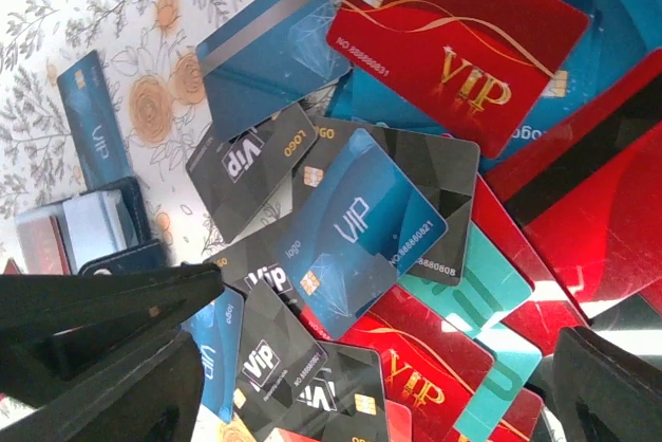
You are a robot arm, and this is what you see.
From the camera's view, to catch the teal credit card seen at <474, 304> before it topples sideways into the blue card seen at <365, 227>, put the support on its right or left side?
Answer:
left
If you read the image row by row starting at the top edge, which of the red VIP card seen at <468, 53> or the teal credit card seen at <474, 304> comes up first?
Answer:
the red VIP card
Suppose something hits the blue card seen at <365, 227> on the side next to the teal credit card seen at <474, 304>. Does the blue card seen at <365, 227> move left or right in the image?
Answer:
left
